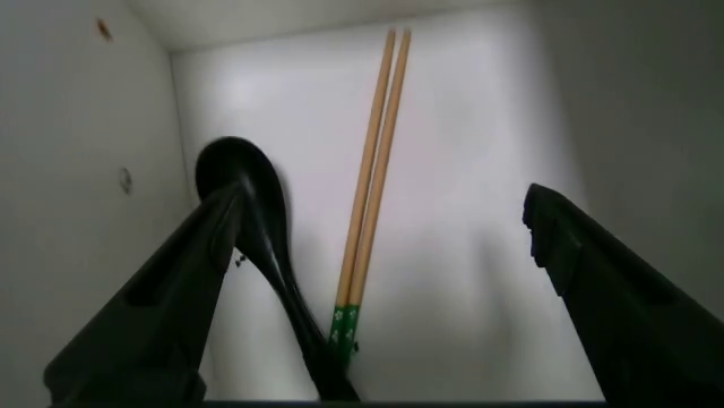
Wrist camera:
What's the length of the vector from point 403,78 to point 535,68, in mm? Reply in plain English. About 82 millimeters.
For point 166,156 and point 94,240, whose distance to the camera is larger? Reply in plain English. Point 166,156.
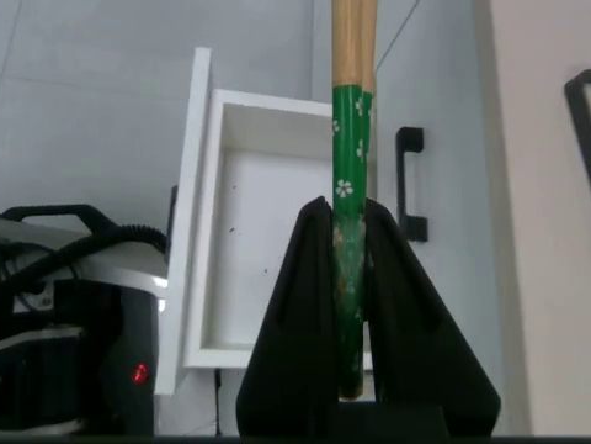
What's the length of the vector from point 166,370 to point 546,190, in mm? Reply in plain English. About 344 millimeters.
For point 166,370 and point 453,276, whose distance to the camera is larger? Reply in plain English. Point 166,370.
